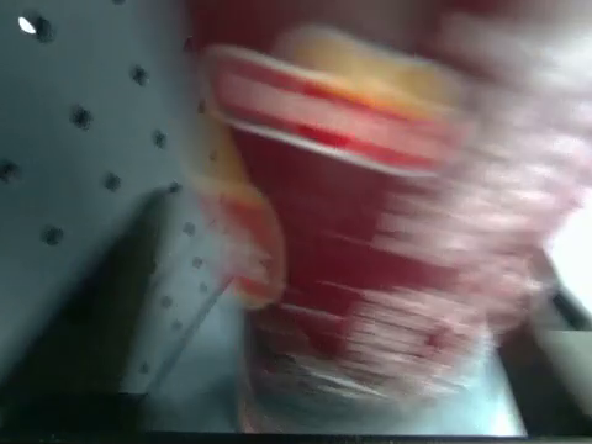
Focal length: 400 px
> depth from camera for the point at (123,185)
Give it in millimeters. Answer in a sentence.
Measured from the camera, the point at (123,185) is 127mm away.
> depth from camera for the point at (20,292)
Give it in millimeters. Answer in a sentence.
Measured from the camera, the point at (20,292) is 104mm away.
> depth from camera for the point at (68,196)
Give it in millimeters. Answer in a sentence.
Measured from the camera, the point at (68,196) is 108mm away.
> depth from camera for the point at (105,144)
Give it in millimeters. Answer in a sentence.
Measured from the camera, the point at (105,144) is 115mm away.
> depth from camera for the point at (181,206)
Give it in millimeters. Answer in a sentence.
Measured from the camera, the point at (181,206) is 160mm away.
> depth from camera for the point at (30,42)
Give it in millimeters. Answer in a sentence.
Measured from the camera, the point at (30,42) is 87mm away.
